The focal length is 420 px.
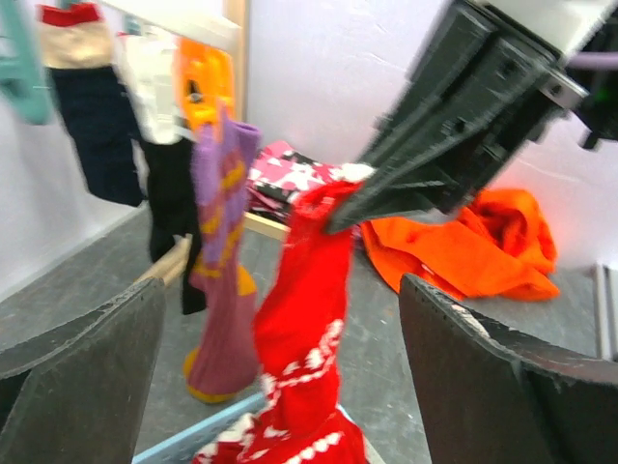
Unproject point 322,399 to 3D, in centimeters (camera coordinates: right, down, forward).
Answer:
(0.7, 9.3, 23.2)

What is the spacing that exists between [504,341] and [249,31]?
821mm

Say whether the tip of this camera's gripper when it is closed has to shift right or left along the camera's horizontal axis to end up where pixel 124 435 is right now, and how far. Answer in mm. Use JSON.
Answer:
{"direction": "left", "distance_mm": 38}

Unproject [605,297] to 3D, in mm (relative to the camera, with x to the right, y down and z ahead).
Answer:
(458, 101, 665)

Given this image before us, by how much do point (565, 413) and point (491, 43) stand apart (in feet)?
0.625

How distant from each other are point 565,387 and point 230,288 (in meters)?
0.301

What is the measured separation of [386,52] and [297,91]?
191 millimetres

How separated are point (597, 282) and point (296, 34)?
0.661 metres

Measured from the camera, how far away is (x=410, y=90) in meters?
0.219

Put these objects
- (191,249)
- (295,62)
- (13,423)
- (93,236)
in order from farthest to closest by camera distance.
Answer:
(295,62) > (93,236) > (191,249) > (13,423)

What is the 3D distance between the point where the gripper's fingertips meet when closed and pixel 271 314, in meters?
0.070

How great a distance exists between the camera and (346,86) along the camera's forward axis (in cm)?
77.0

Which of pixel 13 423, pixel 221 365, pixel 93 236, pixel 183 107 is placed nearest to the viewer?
pixel 13 423

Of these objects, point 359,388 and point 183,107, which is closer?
point 183,107

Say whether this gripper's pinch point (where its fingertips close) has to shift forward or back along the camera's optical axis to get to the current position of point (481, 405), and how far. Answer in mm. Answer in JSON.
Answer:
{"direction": "back", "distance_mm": 61}

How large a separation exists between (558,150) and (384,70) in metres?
0.305

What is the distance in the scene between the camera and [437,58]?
21.1cm

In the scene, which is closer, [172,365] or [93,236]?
[172,365]

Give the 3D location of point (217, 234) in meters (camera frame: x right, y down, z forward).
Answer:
(-0.066, 0.002, 0.298)

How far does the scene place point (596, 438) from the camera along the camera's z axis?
0.190ft

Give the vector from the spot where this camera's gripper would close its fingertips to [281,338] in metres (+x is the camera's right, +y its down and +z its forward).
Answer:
(-0.004, 0.036, 0.067)

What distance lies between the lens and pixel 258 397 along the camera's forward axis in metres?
0.382

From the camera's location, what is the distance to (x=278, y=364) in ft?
0.722

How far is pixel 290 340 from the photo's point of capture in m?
0.217

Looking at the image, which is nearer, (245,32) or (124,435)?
(124,435)

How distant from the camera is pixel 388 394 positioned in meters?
0.485

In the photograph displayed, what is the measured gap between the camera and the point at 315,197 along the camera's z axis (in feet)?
0.648
